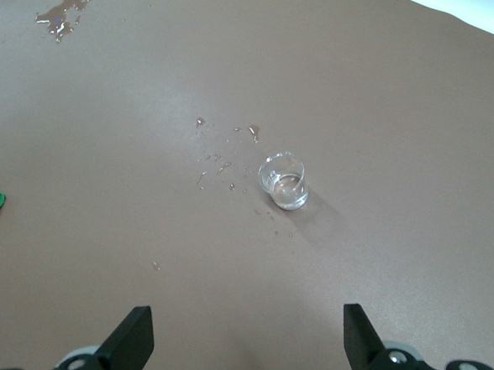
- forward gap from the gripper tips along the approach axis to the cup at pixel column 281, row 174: 26 centimetres
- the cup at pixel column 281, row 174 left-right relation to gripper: Right
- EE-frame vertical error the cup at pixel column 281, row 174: Up: 5 centimetres
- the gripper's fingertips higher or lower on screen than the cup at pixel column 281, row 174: Lower
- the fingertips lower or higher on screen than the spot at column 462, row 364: Higher
